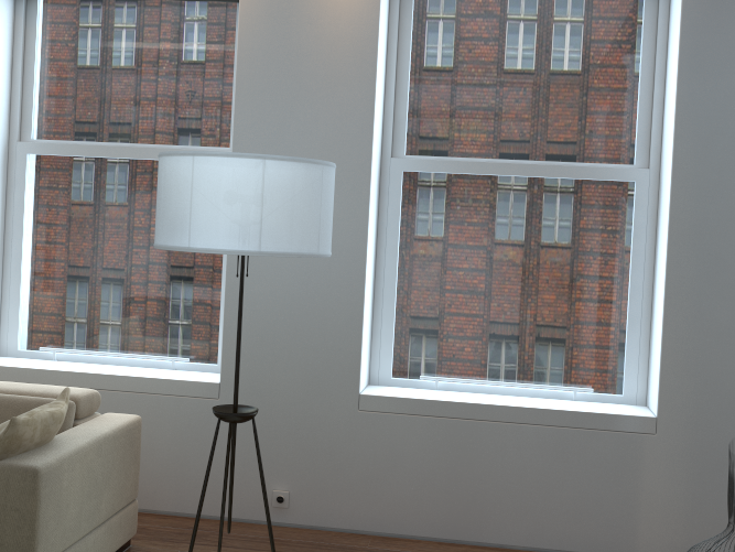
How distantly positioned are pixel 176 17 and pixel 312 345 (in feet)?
6.29

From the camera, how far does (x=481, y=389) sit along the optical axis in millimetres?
4989

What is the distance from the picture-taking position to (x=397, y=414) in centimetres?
472

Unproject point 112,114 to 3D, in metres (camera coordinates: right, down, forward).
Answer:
(-1.37, -0.87, 5.24)

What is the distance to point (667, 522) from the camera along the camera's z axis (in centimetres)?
457

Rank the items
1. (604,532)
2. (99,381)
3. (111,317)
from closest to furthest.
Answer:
(604,532) < (99,381) < (111,317)

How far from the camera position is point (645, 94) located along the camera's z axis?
4.85m

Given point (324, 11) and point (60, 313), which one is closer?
point (324, 11)

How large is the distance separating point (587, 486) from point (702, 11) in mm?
2257

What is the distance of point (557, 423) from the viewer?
15.2ft

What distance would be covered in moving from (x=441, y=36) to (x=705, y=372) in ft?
6.88

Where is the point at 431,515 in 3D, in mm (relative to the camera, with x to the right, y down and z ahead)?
(306, 1143, 4721)

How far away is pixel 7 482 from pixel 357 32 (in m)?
2.56

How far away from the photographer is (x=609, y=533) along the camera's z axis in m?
4.61

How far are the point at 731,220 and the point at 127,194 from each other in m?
3.04

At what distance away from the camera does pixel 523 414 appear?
15.2 feet

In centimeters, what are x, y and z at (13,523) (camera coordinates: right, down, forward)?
(-124, 86, 344)

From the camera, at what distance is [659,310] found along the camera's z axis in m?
4.63

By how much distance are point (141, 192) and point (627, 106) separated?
2.56 meters

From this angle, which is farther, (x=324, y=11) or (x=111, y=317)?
(x=111, y=317)

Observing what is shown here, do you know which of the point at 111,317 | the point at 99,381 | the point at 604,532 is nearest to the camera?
the point at 604,532

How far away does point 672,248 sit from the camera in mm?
4511

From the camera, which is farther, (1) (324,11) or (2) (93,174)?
(2) (93,174)
